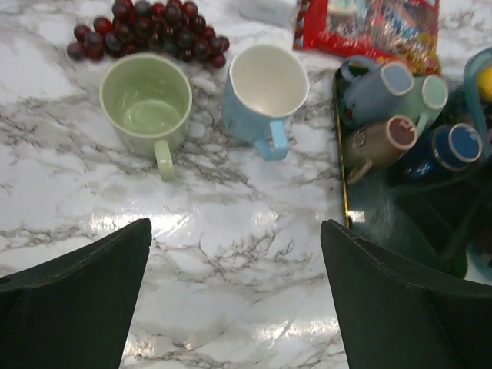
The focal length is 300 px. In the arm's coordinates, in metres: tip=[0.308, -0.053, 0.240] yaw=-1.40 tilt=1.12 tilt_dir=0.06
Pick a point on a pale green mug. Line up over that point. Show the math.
Pale green mug: at (146, 99)
Spot straight below the gripper: (201, 246)
Offset right in the image ≈ -0.075 m
Offset up in the image ≈ 0.177 m
Image right, in the arm's axes = (cos(yaw), sin(yaw)) = (cos(-1.40), sin(-1.40)) = (0.170, -0.985)
Image up, in the arm's axes = (-sin(yaw), cos(yaw)) = (0.985, 0.170)
Move = offset right × image right + offset up × image up = -0.075 × (0.170, -0.985) + 0.177 × (0.985, 0.170) = (0.162, 0.104) m
New position = tip + move = (0.308, -0.053) + (0.162, 0.104) = (0.470, 0.051) m
Distance to move = √(0.162² + 0.104²) = 0.193 m
Lined up before moving (within 0.02 m)? 0.193 ≥ 0.02, so no
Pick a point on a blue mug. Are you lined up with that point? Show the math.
Blue mug: at (267, 84)
Spot straight below the gripper: (201, 246)
Offset right in the image ≈ 0.058 m
Offset up in the image ≈ 0.168 m
Image right, in the arm's axes = (cos(yaw), sin(yaw)) = (cos(-1.40), sin(-1.40)) = (0.170, -0.985)
Image up, in the arm's axes = (-sin(yaw), cos(yaw)) = (0.985, 0.170)
Move = offset right × image right + offset up × image up = 0.058 × (0.170, -0.985) + 0.168 × (0.985, 0.170) = (0.175, -0.029) m
New position = tip + move = (0.308, -0.053) + (0.175, -0.029) = (0.483, -0.082) m
Distance to move = √(0.175² + (-0.029)²) = 0.177 m
Lined up (within 0.02 m)? 0.177 ≥ 0.02, so no
